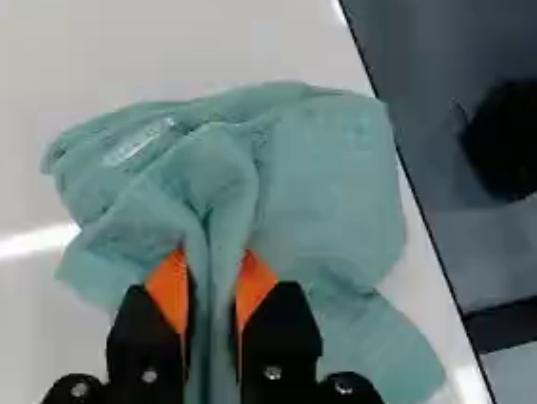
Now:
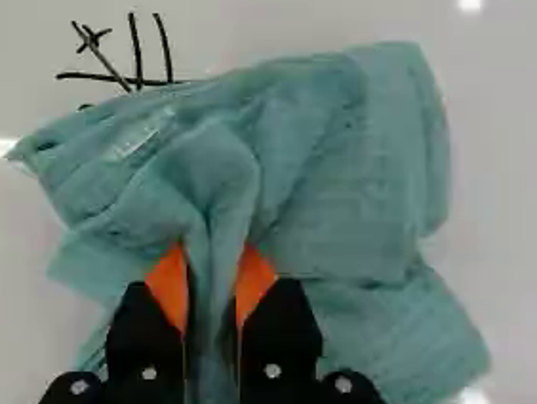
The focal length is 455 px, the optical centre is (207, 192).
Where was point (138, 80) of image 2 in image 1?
out of view
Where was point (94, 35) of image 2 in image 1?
out of view
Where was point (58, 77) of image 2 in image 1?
out of view
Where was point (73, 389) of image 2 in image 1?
on the gripper
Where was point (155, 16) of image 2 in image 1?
out of view
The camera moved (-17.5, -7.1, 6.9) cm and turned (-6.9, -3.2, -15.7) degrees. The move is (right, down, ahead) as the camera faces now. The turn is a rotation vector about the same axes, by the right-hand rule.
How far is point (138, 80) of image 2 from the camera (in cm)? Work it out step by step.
Same point in image 1: out of view, so can't triangulate
Estimated depth ~ 22.5 cm
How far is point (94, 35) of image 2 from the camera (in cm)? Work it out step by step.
Same point in image 1: out of view, so can't triangulate
Estimated depth ~ 22.8 cm
